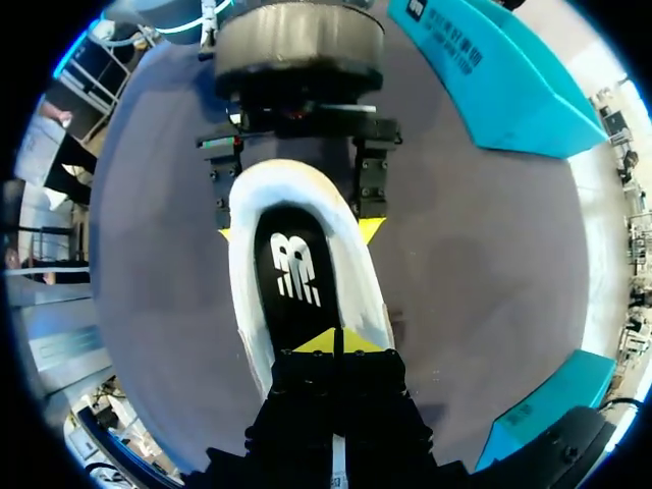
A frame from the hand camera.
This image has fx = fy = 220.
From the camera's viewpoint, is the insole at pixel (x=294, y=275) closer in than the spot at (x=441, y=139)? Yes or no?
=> Yes.
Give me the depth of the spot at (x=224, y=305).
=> Looks like 18.7 centimetres.
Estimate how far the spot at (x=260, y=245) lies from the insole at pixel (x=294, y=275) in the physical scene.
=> I get 3.4 centimetres.
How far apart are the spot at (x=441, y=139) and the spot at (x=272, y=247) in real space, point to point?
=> My estimate is 21.7 centimetres.
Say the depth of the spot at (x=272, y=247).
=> Maybe 14.9 centimetres.
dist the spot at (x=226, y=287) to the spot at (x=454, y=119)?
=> About 32.9 centimetres, straight-line.
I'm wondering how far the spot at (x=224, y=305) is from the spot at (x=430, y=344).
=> About 21.4 centimetres, straight-line.
